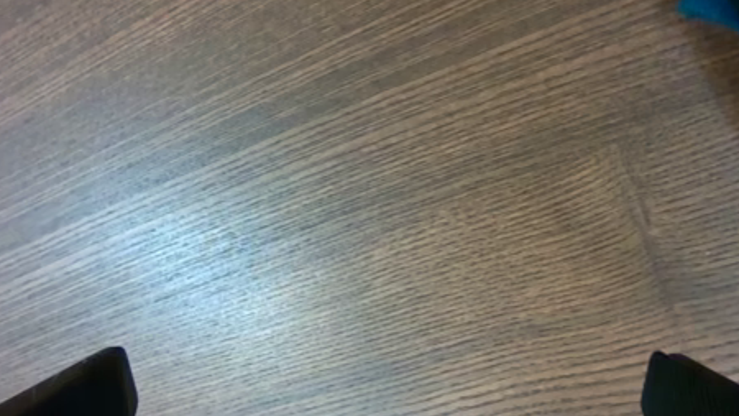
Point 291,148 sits 207 millimeters from the camera.
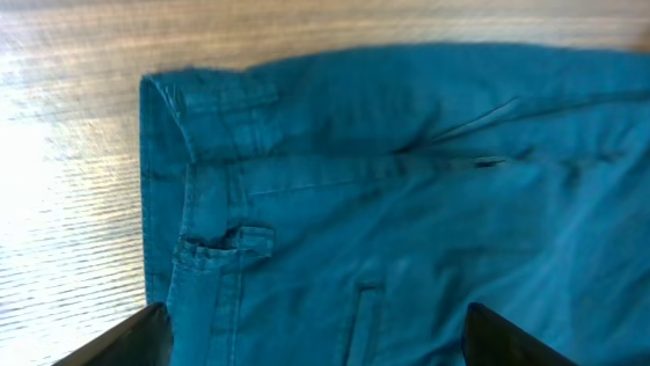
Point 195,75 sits 150 millimeters from the camera.
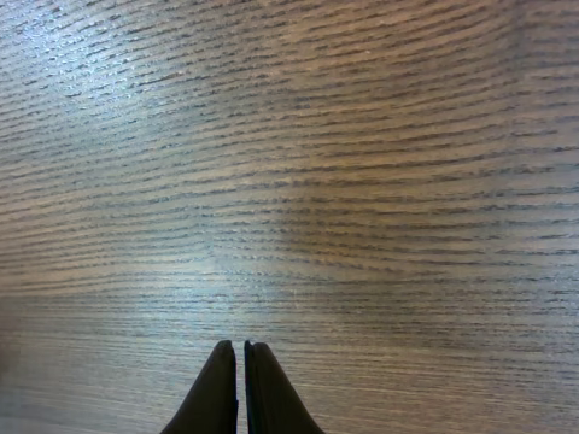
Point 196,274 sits 120 millimeters from the camera.
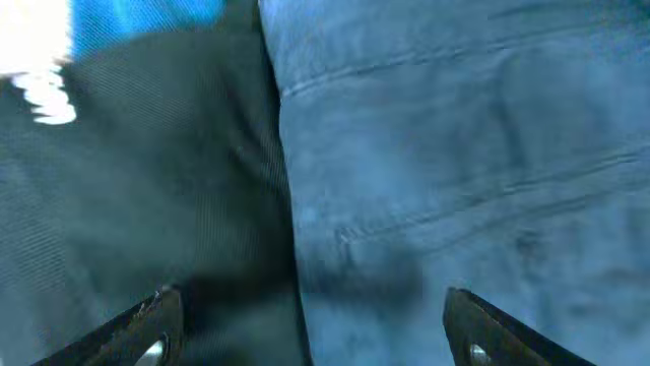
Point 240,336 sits 113 millimeters from the camera.
